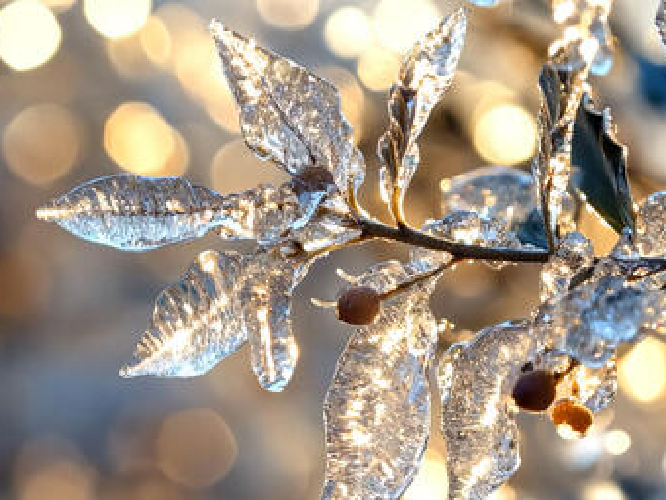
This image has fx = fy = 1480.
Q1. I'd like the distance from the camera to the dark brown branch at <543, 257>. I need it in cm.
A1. 27.8

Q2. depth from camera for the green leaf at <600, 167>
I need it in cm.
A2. 30.9

